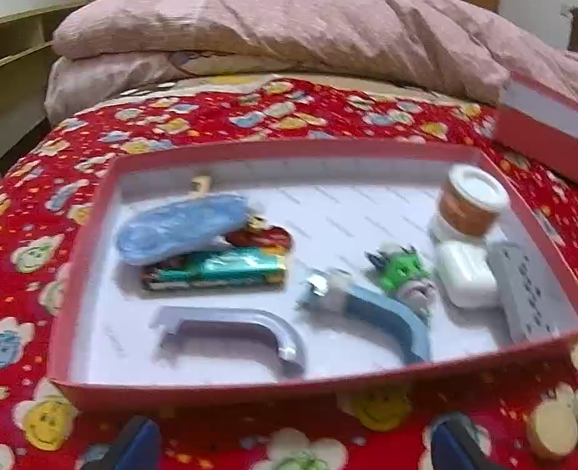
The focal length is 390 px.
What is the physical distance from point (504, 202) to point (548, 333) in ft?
0.269

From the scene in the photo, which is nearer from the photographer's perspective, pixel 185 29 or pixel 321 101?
pixel 321 101

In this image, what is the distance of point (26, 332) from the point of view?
175 millimetres

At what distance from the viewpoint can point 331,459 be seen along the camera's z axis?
139mm

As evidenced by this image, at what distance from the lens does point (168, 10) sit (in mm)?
622

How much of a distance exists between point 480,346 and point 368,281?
0.073 m

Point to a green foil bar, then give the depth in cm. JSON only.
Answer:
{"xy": [216, 270], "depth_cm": 19.9}

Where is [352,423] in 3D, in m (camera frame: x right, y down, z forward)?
(0.028, 0.081, 0.152)

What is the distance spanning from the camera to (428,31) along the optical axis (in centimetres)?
64.9

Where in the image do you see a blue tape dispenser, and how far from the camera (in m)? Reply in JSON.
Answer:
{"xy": [182, 229], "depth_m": 0.203}

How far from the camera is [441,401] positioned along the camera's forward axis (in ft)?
0.526

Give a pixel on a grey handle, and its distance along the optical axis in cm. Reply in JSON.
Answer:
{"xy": [235, 329], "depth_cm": 17.3}

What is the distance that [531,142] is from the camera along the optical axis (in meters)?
0.381

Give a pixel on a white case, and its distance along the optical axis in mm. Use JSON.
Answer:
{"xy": [464, 273], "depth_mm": 194}

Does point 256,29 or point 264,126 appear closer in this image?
point 264,126

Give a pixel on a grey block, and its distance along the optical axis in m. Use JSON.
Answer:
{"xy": [530, 292], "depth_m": 0.191}

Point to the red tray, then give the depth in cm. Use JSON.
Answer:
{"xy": [210, 389], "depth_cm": 13.1}

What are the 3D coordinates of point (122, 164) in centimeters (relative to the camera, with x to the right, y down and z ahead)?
(-11.5, -5.4, 25.1)

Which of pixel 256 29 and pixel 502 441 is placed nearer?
pixel 502 441

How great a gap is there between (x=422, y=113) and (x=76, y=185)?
0.417m

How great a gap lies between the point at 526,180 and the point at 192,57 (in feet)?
1.944

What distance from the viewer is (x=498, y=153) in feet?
1.340

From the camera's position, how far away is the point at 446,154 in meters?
0.285
